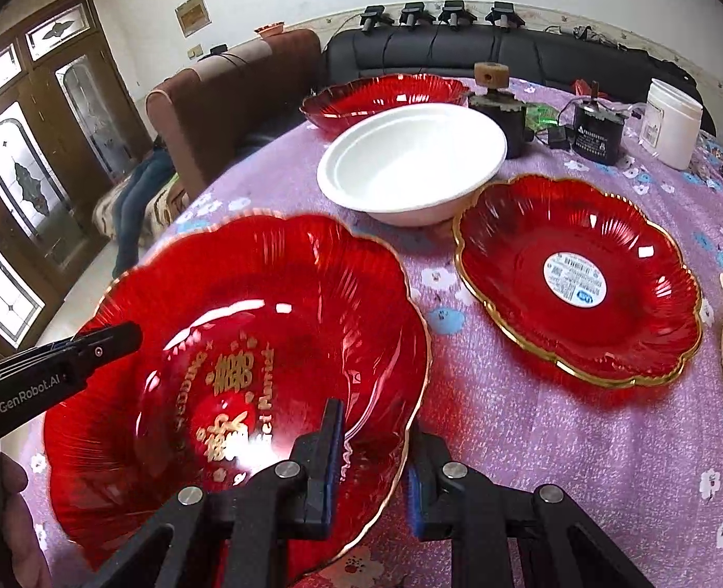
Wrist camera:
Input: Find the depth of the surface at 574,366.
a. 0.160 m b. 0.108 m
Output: b. 0.108 m
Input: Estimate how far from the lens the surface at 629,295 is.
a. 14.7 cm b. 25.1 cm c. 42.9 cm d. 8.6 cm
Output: a. 14.7 cm
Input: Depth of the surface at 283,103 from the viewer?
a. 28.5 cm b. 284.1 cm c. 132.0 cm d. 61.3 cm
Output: c. 132.0 cm
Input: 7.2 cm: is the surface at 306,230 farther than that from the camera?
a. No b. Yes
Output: b. Yes
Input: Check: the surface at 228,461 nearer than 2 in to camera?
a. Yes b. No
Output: b. No
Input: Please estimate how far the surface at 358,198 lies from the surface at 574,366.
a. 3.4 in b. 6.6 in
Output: b. 6.6 in
